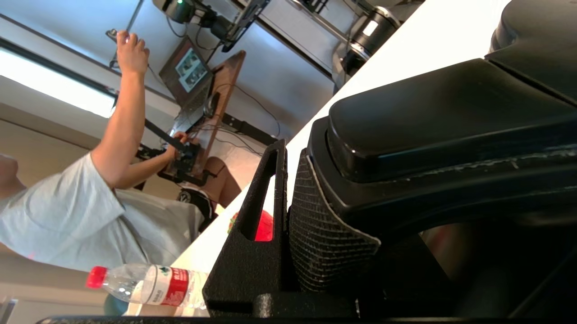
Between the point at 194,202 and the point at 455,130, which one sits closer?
the point at 455,130

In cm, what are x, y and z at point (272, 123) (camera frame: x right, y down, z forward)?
(-10.2, -26.9, 187.1)

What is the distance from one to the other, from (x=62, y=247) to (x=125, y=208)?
0.626ft

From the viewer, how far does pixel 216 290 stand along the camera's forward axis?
0.244 ft

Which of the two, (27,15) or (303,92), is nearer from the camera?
(27,15)

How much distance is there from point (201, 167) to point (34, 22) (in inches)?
42.16

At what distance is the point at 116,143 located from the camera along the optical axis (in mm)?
792

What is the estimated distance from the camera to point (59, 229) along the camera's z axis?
808 millimetres

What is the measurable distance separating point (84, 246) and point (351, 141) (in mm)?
1050

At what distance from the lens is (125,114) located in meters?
0.78

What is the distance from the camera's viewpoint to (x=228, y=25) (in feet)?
3.99

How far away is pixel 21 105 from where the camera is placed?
8.534 feet

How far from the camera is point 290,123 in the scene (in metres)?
1.99

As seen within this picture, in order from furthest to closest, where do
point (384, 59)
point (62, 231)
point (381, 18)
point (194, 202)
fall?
point (194, 202), point (381, 18), point (62, 231), point (384, 59)

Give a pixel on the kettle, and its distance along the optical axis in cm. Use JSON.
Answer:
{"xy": [451, 135], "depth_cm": 5.6}

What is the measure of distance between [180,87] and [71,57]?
57.2 cm

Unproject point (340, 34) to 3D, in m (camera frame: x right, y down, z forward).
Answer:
(0.204, -0.519, 1.152)

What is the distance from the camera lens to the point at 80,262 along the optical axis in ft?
2.87
